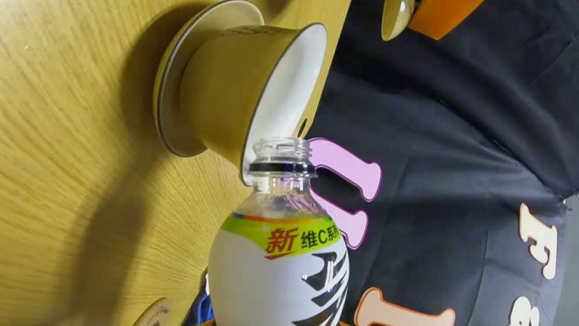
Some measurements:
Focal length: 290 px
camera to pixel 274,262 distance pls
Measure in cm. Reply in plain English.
9.4 cm.

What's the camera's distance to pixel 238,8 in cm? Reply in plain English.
9.8 cm, roughly.

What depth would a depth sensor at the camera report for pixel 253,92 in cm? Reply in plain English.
Roughly 8.1 cm.

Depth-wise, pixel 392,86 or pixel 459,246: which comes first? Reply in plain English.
It looks like pixel 459,246 is nearer.

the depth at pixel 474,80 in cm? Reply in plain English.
Estimated at 89.9 cm.

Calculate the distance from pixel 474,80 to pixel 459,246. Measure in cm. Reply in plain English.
It comes to 72.4 cm.

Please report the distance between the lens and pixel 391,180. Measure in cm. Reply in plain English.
Its depth is about 96.8 cm.

